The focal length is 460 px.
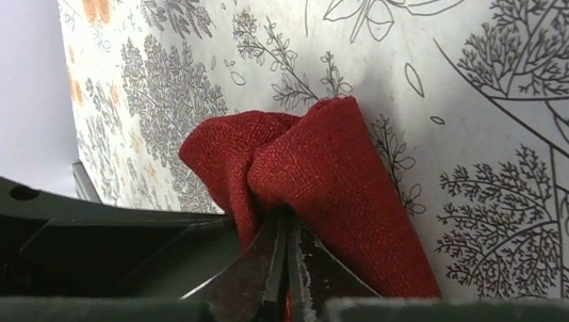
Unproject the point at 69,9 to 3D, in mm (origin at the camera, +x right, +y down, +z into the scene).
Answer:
(-189, -133, 406)

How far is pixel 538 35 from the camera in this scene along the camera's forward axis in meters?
0.083

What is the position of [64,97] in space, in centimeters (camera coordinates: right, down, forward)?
(-26.1, -7.5, 54.8)

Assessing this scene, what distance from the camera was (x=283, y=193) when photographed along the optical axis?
120 millimetres

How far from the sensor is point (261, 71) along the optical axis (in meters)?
0.165

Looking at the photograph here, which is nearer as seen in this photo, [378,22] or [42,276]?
[378,22]

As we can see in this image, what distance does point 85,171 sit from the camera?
1.881ft

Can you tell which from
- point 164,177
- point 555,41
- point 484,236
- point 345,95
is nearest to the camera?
point 555,41

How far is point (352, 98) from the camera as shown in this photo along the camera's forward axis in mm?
122

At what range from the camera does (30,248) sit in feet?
0.514

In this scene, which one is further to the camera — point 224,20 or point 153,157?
point 153,157

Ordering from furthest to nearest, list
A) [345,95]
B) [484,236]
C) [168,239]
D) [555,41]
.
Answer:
[168,239] → [345,95] → [484,236] → [555,41]

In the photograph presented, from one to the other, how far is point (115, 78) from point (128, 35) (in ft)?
0.187

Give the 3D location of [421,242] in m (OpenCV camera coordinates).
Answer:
(0.036, 0.021, 0.119)

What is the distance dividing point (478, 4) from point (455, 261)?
0.059 meters

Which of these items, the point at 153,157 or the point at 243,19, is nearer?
the point at 243,19

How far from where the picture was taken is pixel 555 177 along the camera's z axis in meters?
0.086

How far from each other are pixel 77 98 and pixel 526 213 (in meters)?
0.465

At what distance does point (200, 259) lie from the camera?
0.157 metres

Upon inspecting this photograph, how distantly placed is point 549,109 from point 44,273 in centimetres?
16.3

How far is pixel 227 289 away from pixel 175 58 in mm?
169

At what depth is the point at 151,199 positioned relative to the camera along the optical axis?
1.059 ft

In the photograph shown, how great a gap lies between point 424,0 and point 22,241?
5.71 inches
